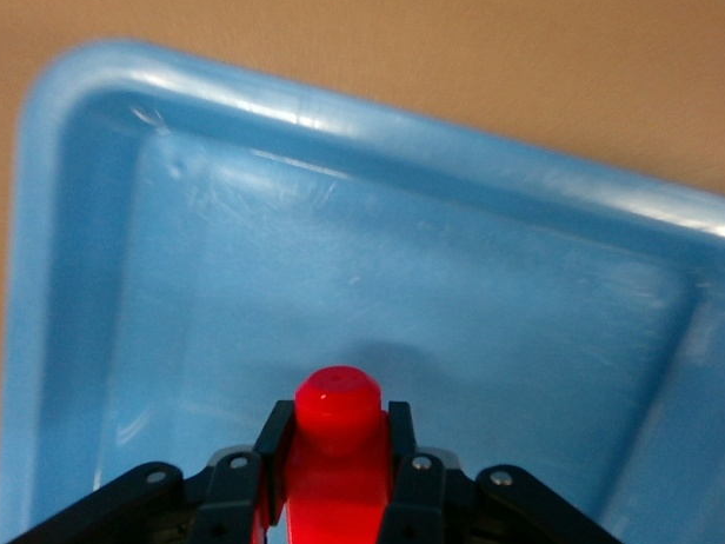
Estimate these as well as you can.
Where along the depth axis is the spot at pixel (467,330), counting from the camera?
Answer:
17.7 cm
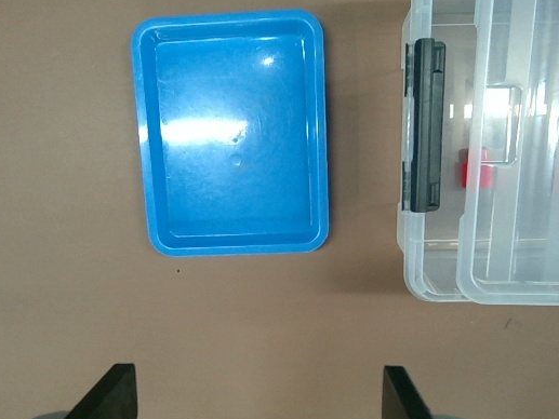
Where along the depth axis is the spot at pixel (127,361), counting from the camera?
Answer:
67.0 cm
